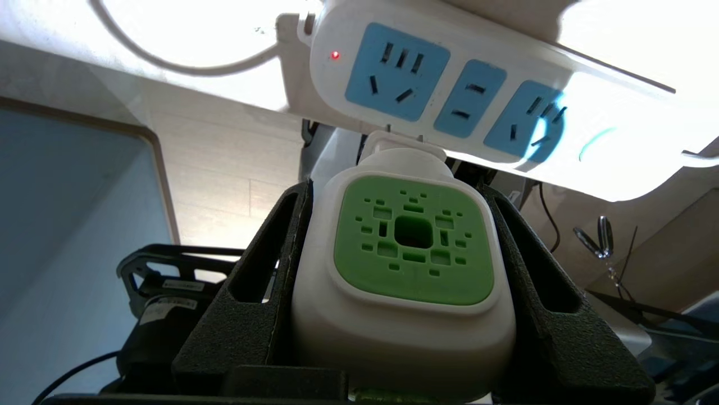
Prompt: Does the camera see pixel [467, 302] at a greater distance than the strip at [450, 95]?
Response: No

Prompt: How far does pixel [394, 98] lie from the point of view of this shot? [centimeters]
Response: Pixel [394, 98] sits about 15.1 centimeters away.

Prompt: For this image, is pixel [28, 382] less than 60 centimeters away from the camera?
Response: No

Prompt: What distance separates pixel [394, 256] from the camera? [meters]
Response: I'd say 0.080 meters.

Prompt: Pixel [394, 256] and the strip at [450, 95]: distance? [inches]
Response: Looks like 3.7 inches.

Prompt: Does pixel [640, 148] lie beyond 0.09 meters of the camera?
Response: Yes

